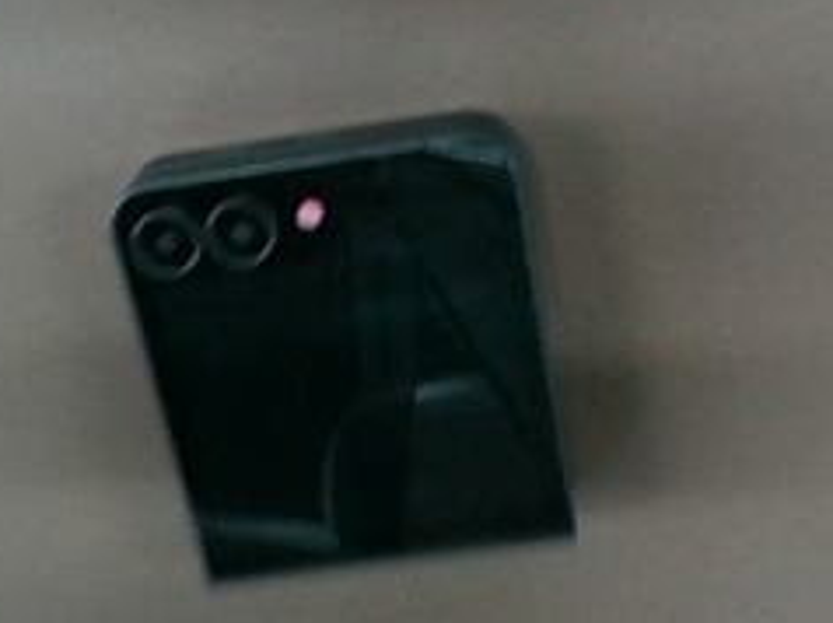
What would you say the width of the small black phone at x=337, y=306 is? Roughly 6.6 centimeters
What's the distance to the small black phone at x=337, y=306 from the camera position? Roughly 22.5 centimeters
